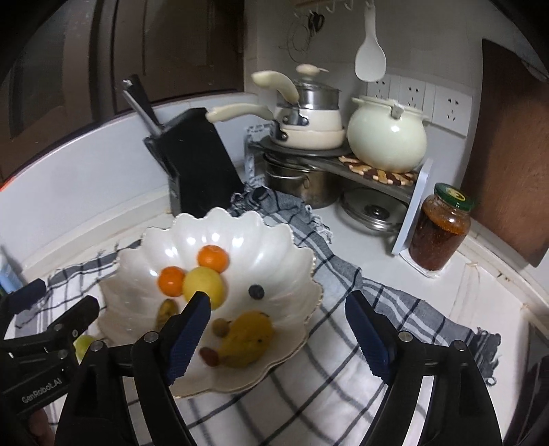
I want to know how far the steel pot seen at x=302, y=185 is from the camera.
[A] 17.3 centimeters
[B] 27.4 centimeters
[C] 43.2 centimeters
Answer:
[C] 43.2 centimeters
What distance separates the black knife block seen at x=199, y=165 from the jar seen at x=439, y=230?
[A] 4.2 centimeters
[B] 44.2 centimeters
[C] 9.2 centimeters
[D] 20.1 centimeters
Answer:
[B] 44.2 centimeters
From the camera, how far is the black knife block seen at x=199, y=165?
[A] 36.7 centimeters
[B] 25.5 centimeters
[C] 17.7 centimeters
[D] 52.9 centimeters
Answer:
[A] 36.7 centimeters
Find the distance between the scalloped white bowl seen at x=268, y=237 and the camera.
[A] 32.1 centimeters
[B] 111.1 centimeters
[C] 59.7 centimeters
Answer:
[A] 32.1 centimeters
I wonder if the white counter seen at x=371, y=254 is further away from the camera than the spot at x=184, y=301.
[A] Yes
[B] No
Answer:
[A] Yes
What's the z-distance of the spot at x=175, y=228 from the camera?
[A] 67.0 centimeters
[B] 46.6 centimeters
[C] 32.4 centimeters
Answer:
[C] 32.4 centimeters
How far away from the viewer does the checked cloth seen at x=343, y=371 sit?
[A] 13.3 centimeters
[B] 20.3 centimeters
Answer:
[B] 20.3 centimeters
